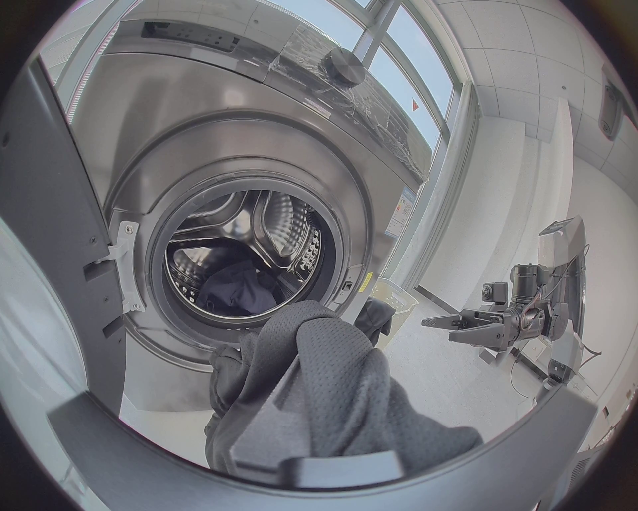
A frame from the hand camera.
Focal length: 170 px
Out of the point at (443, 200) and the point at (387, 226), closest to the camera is the point at (387, 226).
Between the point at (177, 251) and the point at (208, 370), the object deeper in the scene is the point at (177, 251).
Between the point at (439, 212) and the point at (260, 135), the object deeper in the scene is the point at (439, 212).
